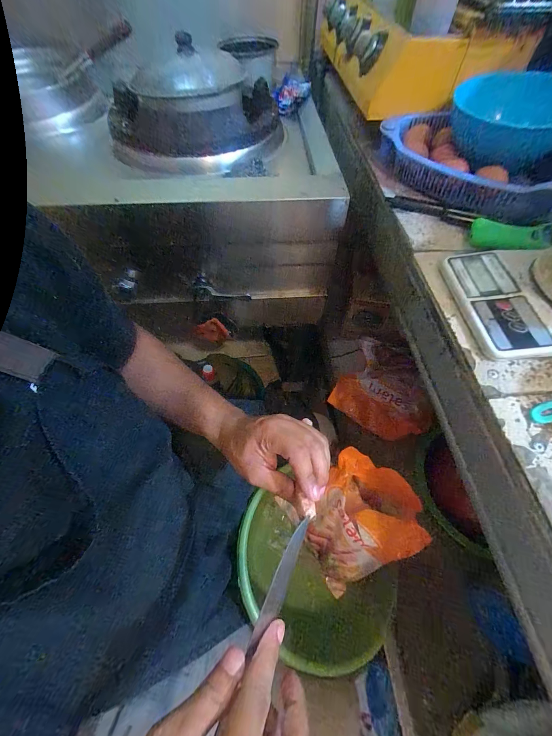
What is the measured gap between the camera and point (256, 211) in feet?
1.559

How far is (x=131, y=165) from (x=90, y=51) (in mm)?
274

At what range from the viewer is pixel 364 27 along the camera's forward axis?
0.469 m

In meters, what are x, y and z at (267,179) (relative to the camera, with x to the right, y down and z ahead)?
(-0.016, -0.351, 0.536)

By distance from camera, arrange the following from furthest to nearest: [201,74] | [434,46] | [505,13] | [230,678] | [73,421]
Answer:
[201,74] > [434,46] > [505,13] > [73,421] > [230,678]

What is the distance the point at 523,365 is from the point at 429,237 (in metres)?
0.212

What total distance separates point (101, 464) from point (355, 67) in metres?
0.803

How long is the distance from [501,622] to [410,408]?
1.190 ft

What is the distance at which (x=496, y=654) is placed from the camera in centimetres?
43.7

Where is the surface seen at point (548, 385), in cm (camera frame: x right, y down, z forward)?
(26.3, 1.7, 27.8)

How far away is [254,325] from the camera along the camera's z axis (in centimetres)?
71.5

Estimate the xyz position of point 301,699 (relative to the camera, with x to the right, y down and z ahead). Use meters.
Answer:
(0.018, 0.238, 0.207)

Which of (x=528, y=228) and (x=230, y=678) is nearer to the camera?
(x=230, y=678)

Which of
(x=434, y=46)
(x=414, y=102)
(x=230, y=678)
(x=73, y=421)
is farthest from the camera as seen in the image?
(x=414, y=102)

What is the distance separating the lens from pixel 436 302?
343mm

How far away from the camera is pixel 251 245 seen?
538 mm

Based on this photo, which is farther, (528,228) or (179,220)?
(179,220)

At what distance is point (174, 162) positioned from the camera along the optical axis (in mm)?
556

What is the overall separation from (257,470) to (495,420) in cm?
22.9

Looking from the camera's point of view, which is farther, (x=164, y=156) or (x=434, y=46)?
(x=164, y=156)

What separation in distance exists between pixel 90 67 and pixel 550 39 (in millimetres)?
839

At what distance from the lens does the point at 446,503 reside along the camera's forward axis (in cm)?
55.7

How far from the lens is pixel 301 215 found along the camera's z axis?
19.00 inches
